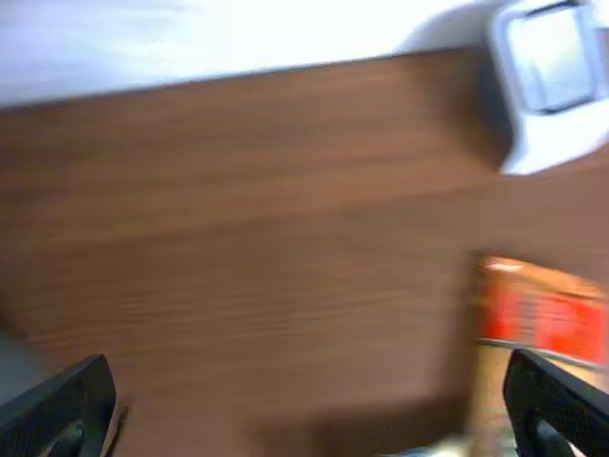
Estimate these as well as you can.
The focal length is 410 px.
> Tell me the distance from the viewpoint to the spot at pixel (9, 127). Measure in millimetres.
Approximately 392 millimeters.
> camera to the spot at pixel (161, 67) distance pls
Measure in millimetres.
Approximately 392 millimeters.
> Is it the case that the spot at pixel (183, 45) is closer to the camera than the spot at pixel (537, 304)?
No.
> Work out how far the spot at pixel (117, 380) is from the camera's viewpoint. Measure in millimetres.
Approximately 333 millimeters.
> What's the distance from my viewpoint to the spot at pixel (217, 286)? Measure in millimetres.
Approximately 353 millimeters.
